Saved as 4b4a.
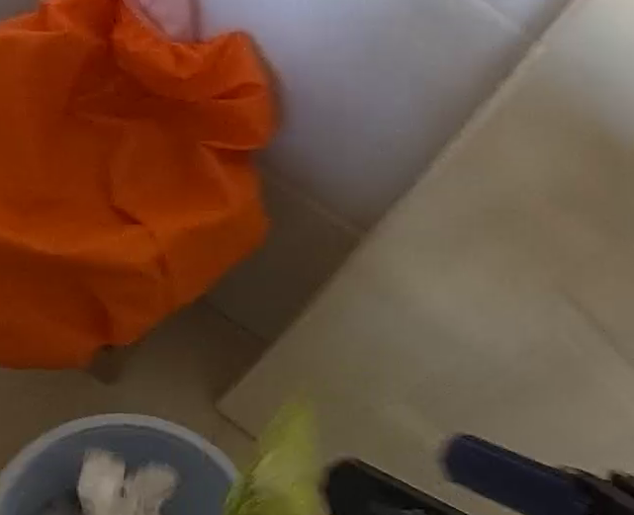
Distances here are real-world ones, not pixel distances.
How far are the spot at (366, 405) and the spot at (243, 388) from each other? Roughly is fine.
16 cm
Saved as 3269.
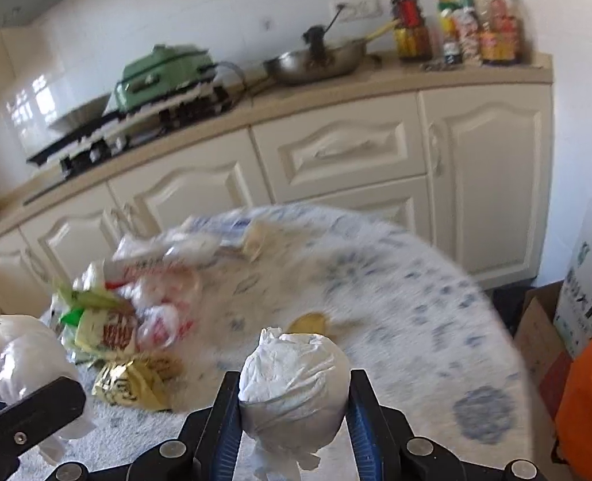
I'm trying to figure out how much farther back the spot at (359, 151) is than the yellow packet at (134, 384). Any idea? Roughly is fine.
59 cm
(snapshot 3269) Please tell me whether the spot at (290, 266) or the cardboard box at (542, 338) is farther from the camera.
The cardboard box at (542, 338)
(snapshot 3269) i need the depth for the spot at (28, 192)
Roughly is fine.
112 cm
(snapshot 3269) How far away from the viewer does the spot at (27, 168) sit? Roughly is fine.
127 cm
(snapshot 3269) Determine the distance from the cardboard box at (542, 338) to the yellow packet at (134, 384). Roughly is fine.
94 cm
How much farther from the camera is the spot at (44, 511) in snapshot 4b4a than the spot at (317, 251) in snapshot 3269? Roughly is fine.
25 cm
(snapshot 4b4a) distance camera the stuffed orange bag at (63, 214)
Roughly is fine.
47 cm
